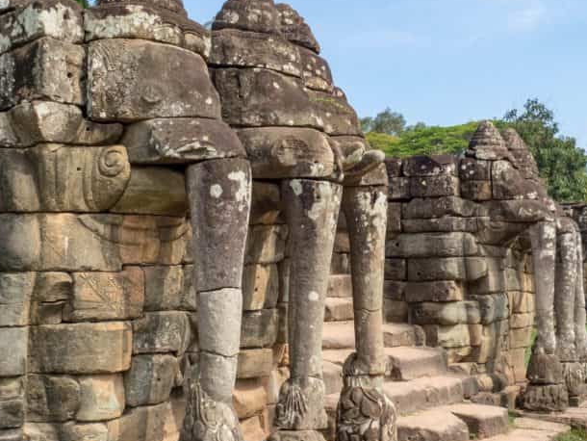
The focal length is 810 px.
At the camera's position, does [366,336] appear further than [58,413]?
Yes

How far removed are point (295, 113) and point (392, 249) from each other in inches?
244

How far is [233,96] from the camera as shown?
5.21m

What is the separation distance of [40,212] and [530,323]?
32.5 feet

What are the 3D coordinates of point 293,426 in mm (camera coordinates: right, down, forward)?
(-3, 1295, 5058)

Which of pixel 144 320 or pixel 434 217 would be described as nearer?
pixel 144 320

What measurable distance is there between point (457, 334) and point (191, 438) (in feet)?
23.0

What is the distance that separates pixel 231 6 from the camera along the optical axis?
18.0 feet

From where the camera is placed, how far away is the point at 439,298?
10746 mm

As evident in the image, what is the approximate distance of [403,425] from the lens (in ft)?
27.2

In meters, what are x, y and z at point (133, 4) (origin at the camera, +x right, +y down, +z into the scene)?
(-0.93, -1.26, 4.69)

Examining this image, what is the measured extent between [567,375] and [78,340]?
8651 mm

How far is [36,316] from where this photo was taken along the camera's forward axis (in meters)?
4.46

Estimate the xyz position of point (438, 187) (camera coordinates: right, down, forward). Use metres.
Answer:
(1.91, -0.43, 10.98)

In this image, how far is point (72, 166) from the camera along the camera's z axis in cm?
449

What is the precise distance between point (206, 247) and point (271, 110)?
120 centimetres

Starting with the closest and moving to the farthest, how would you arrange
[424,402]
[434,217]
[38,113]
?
[38,113] < [424,402] < [434,217]

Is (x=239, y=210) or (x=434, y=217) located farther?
(x=434, y=217)

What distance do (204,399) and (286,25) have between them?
2.80 metres

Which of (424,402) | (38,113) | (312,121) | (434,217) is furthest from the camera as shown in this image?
(434,217)

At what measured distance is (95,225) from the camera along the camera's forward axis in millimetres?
4605

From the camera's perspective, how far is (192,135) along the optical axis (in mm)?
4499

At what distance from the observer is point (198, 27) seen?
5.02 m
